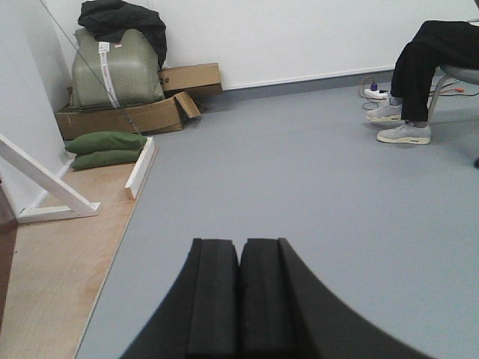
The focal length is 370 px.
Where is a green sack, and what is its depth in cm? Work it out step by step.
Pixel: (105, 140)
Edges: (65, 145), (145, 137)
Apparent span = sqrt((145 - 65)^2 + (145 - 137)^2) = 80 px
Real span: about 47.9 cm
Depth = focal length * real span / apparent span = 370 * 47.9 / 80 = 221.5 cm
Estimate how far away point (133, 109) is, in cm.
264.6
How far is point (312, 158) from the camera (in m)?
2.15
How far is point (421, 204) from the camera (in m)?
1.64
